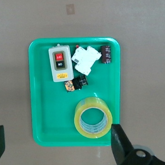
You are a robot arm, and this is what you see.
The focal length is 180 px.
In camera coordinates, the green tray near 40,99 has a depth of 56.6 centimetres.
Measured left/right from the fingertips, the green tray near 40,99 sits 8.2 centimetres left.
